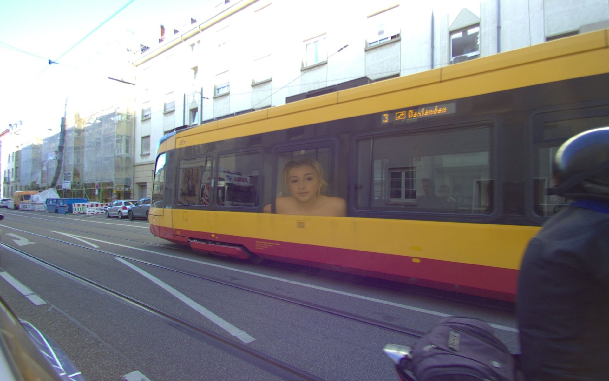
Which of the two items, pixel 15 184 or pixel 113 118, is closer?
pixel 113 118

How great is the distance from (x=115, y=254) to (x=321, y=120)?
21.9ft

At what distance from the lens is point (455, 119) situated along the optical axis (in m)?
4.16

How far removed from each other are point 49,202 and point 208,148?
36691 mm

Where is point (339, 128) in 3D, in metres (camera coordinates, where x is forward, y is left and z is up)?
(5.25, -0.66, 0.98)

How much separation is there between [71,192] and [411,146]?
44571 mm

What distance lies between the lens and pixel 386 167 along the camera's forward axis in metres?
4.76

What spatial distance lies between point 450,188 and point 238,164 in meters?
4.34

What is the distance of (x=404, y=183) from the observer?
20.7ft

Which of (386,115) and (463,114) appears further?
(386,115)

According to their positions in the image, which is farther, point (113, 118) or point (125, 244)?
point (113, 118)

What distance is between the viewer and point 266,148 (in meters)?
6.36

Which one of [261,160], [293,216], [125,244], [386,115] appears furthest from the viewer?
[125,244]

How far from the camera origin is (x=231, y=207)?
7005 mm

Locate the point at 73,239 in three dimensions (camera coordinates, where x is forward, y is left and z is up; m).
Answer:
(11.59, 8.29, -1.78)

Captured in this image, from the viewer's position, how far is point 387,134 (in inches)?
189

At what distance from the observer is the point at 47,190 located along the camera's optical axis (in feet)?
140

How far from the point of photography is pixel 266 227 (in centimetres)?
624

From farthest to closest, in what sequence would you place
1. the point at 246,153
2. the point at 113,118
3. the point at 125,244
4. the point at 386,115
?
1. the point at 113,118
2. the point at 125,244
3. the point at 246,153
4. the point at 386,115

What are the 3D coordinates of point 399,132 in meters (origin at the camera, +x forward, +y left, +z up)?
(4.58, -1.45, 0.80)

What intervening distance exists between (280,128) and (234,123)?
54.7 inches

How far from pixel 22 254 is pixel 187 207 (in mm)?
4838

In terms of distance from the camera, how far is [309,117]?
572 centimetres
